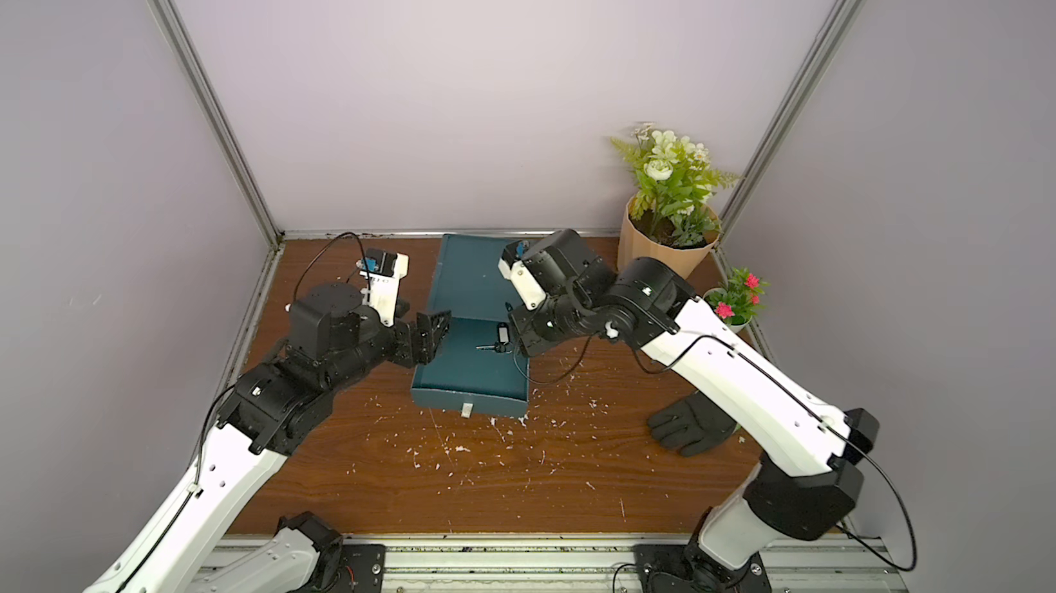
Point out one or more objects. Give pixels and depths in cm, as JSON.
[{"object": "green plant white flowers", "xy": [676, 177], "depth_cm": 91.5}]
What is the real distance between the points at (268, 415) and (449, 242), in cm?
53.7
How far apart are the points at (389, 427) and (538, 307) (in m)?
0.48
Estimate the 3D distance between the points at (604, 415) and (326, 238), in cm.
83.5
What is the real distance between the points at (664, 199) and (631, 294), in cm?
62.5
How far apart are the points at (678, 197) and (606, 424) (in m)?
0.48
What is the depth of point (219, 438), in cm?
43.8
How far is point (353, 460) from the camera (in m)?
0.88
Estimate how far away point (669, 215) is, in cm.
101.8
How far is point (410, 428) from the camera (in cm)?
90.7
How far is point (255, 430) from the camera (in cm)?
43.6
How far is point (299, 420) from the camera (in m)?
0.45
